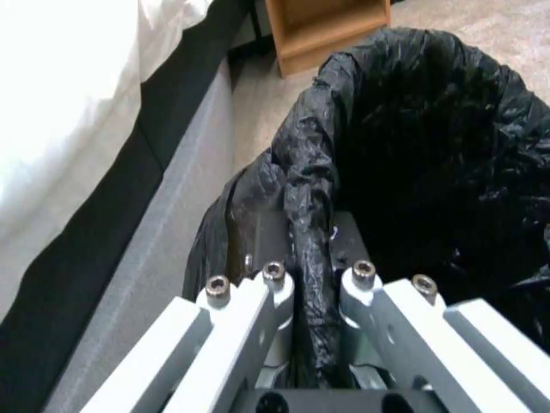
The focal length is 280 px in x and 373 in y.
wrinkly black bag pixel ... column 435, row 143
